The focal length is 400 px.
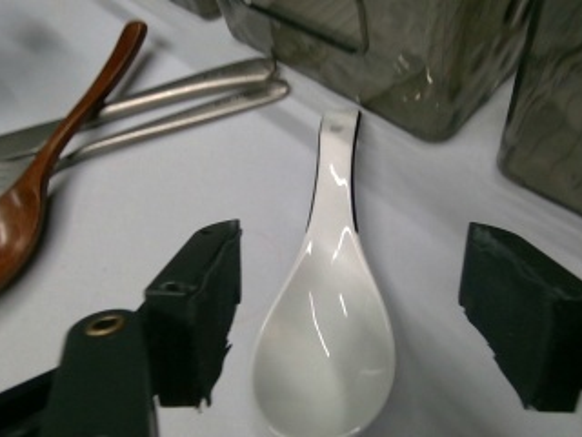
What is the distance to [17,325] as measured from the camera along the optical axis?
171 millimetres

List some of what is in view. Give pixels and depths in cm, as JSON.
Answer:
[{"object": "bins", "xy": [399, 55], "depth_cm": 13.7}]

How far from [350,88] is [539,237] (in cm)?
9.7

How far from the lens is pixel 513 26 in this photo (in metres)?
0.139

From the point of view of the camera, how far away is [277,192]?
0.167 meters

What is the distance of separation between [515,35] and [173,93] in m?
0.162

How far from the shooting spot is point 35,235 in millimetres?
182

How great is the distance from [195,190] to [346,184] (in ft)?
0.239

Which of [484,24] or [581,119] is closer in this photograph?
[581,119]

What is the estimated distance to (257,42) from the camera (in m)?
0.210

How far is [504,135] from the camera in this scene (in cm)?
13.1

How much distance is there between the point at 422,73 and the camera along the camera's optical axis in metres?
0.135

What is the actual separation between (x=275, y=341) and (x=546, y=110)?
0.106m

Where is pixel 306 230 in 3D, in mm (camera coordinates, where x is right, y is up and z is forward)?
(6, -4, 142)

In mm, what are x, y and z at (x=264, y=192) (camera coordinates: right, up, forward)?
(-11, 11, 168)

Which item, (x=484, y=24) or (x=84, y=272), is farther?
(x=84, y=272)

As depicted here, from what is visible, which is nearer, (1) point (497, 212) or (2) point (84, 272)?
(1) point (497, 212)

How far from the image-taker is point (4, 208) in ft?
0.620
